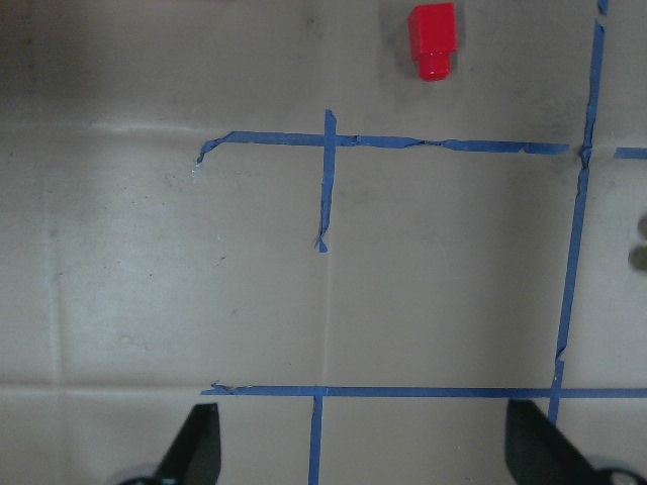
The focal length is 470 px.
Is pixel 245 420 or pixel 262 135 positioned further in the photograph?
pixel 245 420

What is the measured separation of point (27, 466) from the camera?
46.1 cm

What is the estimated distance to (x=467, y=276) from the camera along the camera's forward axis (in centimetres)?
45.0

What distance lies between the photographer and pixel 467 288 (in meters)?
0.452

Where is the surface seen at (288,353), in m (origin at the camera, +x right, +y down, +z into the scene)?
(-0.036, 0.107, 0.454)

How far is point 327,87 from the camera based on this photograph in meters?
0.414

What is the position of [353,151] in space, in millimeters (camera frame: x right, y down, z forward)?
(25, -83, 424)

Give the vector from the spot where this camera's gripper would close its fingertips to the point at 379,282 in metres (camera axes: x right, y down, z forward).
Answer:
(0.040, -0.020, 0.287)

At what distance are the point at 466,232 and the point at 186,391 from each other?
309mm

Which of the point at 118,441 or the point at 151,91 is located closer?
the point at 151,91

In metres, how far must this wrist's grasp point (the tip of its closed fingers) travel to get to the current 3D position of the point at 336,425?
0.334

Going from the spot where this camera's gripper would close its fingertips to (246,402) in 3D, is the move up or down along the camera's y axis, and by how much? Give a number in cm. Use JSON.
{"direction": "down", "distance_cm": 9.9}

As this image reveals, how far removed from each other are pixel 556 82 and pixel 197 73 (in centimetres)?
31.9

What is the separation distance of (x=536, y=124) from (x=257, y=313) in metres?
0.311

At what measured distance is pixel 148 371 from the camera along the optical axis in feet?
1.478

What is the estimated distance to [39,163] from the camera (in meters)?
0.412

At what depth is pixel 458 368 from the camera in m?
0.466

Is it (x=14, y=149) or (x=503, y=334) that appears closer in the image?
(x=14, y=149)

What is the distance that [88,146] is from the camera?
0.412m

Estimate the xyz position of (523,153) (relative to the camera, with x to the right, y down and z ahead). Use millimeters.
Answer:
(182, -83, 433)

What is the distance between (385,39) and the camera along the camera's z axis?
410 millimetres

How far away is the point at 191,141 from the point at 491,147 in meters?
0.271

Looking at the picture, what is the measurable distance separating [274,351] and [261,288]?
0.209 ft

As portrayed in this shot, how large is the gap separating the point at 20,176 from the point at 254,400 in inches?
11.65

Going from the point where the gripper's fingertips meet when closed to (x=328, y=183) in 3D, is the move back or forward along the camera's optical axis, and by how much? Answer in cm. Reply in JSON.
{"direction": "forward", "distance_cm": 26.8}
